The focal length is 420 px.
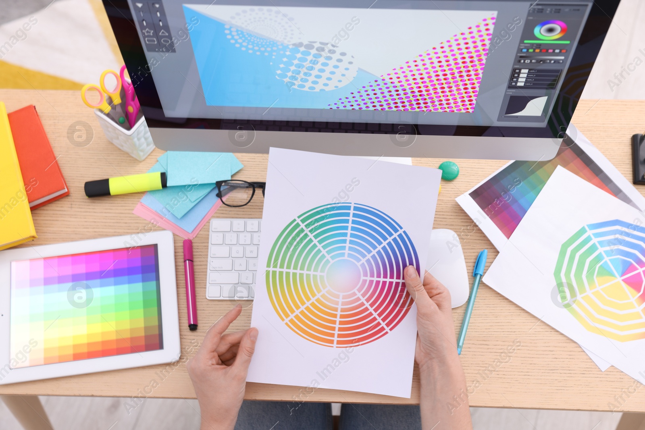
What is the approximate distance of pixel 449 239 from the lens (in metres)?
0.80

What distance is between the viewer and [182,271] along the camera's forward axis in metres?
0.79

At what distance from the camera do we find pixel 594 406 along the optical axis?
713 mm

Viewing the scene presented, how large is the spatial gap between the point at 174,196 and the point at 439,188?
1.71ft

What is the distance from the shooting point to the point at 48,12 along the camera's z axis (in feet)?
6.07

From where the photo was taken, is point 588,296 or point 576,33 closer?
point 576,33

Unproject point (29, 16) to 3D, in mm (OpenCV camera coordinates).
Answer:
(-1301, -882, 1844)

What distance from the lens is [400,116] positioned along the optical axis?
657mm

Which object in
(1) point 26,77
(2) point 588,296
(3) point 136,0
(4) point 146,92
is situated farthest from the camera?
(1) point 26,77

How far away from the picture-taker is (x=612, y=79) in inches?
73.4

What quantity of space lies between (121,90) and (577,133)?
0.93m

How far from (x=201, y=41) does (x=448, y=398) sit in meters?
0.67

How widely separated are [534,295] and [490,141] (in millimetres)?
307

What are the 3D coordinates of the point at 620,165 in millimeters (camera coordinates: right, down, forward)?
(617, -102, 861)

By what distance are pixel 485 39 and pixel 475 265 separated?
0.42 m

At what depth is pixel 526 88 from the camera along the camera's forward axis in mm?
595

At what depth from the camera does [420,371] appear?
73cm

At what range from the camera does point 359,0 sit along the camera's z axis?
503 millimetres

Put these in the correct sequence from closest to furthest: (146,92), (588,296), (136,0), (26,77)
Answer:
(136,0), (146,92), (588,296), (26,77)

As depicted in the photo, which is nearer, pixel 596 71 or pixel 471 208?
pixel 471 208

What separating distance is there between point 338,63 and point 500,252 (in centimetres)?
48

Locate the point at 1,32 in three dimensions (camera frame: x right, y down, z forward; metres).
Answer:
(-1.38, -0.79, 1.79)

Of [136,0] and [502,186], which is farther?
[502,186]
